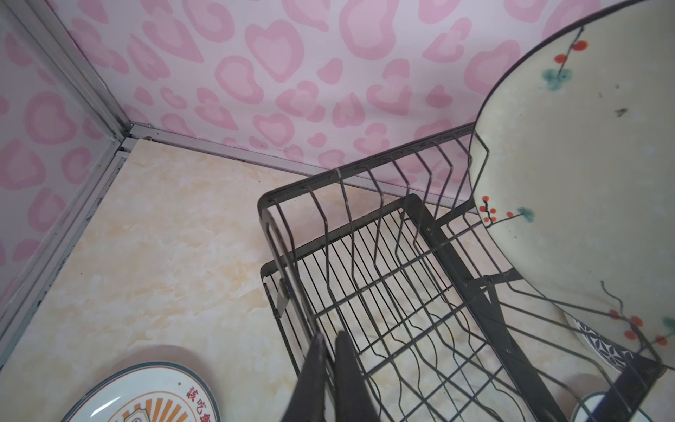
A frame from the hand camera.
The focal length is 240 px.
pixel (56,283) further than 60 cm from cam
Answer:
no
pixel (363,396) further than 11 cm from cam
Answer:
no
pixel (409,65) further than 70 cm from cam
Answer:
no
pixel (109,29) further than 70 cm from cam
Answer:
no
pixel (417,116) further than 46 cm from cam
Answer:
no
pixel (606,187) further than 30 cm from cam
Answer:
no
